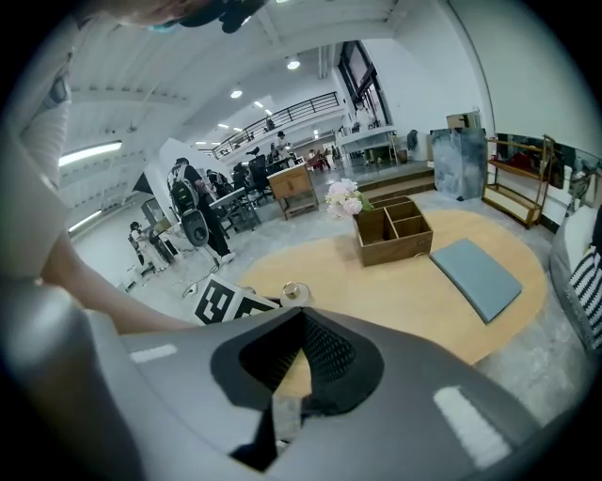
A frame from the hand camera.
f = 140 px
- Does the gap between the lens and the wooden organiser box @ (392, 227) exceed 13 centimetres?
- Yes
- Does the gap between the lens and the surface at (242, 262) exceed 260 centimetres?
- No
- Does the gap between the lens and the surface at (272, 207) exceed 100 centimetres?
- Yes
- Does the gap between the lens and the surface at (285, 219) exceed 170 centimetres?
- Yes
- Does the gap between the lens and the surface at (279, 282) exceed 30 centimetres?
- Yes
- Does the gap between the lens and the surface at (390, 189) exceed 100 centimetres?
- Yes
